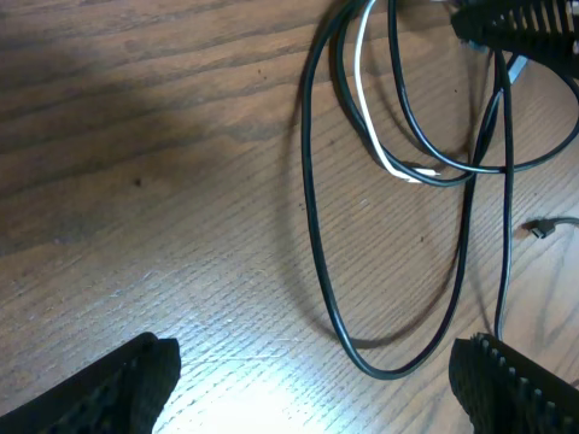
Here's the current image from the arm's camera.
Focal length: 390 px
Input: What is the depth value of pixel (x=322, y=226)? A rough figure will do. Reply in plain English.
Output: Around 198 mm.
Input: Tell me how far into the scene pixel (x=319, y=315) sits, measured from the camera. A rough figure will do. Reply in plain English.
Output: The camera is 194 mm from pixel (x=319, y=315).
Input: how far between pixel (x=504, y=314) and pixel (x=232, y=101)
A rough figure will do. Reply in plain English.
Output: That's roughly 229 mm.
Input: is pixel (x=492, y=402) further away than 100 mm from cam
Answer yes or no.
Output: No
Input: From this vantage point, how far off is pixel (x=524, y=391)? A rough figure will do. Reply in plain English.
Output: Roughly 67 mm from the viewpoint.
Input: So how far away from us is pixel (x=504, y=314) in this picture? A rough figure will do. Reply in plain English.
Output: Its depth is about 263 mm.
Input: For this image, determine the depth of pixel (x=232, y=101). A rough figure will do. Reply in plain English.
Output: Depth: 180 mm.
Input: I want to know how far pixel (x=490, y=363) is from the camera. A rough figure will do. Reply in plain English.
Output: Approximately 80 mm.
